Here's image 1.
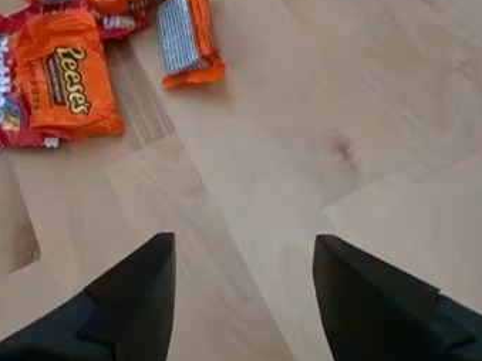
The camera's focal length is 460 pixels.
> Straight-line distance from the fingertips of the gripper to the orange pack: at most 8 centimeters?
no
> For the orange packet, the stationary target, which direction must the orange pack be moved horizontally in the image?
right
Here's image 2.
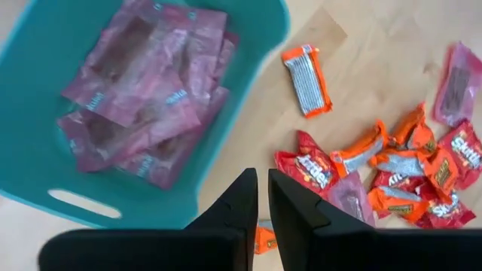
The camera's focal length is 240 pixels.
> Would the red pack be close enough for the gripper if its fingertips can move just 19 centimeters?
no
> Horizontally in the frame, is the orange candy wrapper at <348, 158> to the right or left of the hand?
right
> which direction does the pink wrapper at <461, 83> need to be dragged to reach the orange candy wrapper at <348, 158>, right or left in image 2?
left
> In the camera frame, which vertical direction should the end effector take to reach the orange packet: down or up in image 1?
up
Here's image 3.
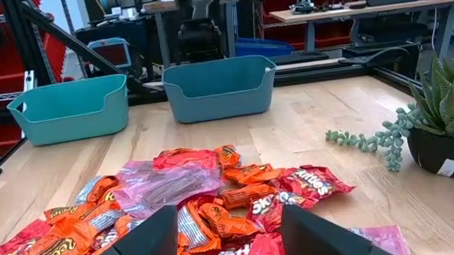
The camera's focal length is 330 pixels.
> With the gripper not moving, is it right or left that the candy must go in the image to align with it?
left
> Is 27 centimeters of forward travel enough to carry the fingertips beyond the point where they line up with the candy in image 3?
yes
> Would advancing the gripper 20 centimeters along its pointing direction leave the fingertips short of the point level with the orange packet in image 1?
no
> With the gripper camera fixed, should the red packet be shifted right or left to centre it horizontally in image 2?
left
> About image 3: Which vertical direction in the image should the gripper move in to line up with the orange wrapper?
down
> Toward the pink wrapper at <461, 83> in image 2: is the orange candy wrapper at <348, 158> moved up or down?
up
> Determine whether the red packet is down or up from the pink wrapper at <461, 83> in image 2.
down
